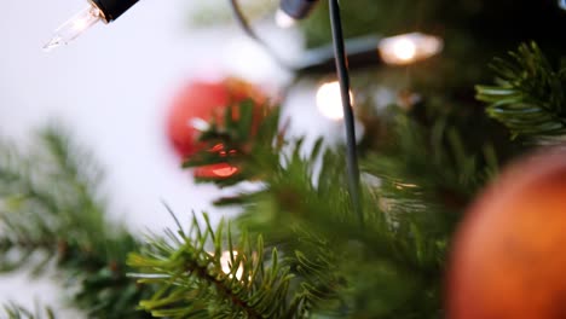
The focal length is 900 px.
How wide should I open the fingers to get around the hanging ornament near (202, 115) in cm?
5.0 cm.

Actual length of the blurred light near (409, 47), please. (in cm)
3.0 cm.

